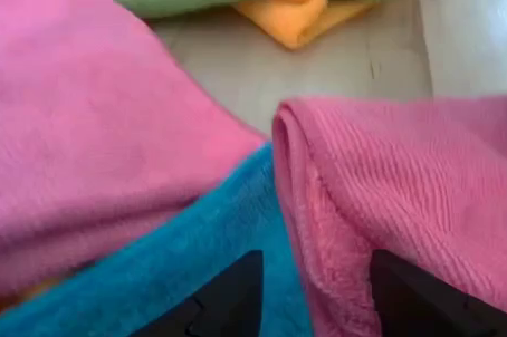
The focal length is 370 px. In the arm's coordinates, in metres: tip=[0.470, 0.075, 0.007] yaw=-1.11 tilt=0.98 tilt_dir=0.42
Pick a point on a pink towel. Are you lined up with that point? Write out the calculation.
Pink towel: at (439, 182)
Spot straight below the gripper: (323, 264)
Error right in the image ≈ 0.035 m
Error up in the image ≈ 0.022 m
Image right, in the arm's axes = (cos(yaw), sin(yaw)) = (cos(-1.11), sin(-1.11)) = (0.445, -0.896)
Image up, in the arm's axes = (-sin(yaw), cos(yaw)) = (0.896, 0.445)
Move = error right × image right + error up × image up = 0.035 × (0.445, -0.896) + 0.022 × (0.896, 0.445) = (0.035, -0.022) m
Goal = tip + move = (0.470, 0.075) + (0.035, -0.022) = (0.505, 0.053) m
Length of the move = √(0.035² + (-0.022)²) = 0.041 m
Lined up (within 0.02 m)? 0.041 ≥ 0.02, so no
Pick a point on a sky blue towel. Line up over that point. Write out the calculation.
Sky blue towel: at (118, 295)
Spot straight below the gripper: (323, 264)
Error right in the image ≈ -0.054 m
Error up in the image ≈ -0.014 m
Image right, in the arm's axes = (cos(yaw), sin(yaw)) = (cos(-1.11), sin(-1.11)) = (0.445, -0.896)
Image up, in the arm's axes = (-sin(yaw), cos(yaw)) = (0.896, 0.445)
Move = error right × image right + error up × image up = -0.054 × (0.445, -0.896) + (-0.014) × (0.896, 0.445) = (-0.037, 0.042) m
Goal = tip + move = (0.470, 0.075) + (-0.037, 0.042) = (0.433, 0.117) m
Length of the move = √((-0.037)² + 0.042²) = 0.056 m
Lined up before the move (within 0.02 m)? 0.056 ≥ 0.02, so no
